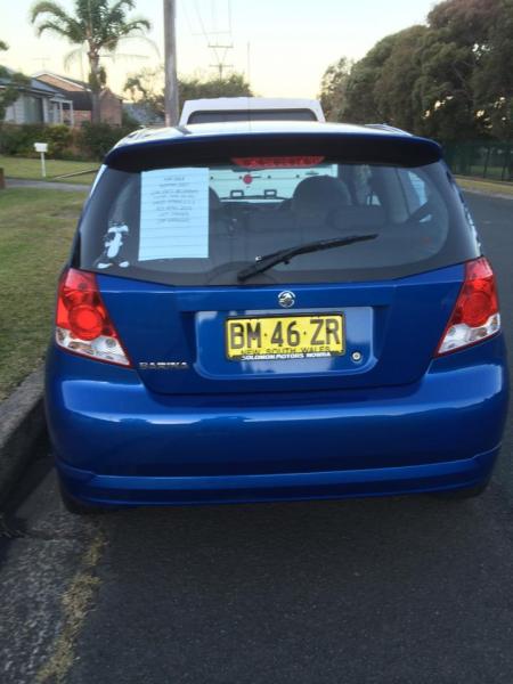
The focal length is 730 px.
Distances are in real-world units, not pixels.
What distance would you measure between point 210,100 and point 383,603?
659cm

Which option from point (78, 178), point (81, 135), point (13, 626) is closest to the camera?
point (13, 626)

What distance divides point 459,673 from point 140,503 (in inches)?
46.0

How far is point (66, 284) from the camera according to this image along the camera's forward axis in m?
2.59

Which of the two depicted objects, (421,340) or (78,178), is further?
(78,178)

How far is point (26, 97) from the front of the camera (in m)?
49.3

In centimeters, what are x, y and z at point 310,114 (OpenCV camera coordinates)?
(57, -241, 777)

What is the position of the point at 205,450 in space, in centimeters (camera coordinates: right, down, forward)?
(-17, 36, 244)

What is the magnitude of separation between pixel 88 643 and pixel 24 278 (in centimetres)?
558

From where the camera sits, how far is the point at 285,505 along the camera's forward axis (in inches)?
129

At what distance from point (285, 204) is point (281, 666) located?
1586mm

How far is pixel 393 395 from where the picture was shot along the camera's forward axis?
2.52 metres

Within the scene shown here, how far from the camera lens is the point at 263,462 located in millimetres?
2469

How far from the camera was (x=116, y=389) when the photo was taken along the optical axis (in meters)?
2.49

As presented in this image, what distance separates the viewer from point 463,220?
8.87 ft

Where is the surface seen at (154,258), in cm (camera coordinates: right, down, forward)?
(-35, -28, 249)

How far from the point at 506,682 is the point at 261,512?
1.29m

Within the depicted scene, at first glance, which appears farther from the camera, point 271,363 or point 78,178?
point 78,178

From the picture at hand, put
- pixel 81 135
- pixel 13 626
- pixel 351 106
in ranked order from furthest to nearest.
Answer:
pixel 351 106
pixel 81 135
pixel 13 626

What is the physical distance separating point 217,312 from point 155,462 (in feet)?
1.78

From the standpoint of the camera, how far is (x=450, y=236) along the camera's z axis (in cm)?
265

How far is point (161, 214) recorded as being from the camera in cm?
256

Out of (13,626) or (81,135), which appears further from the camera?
(81,135)
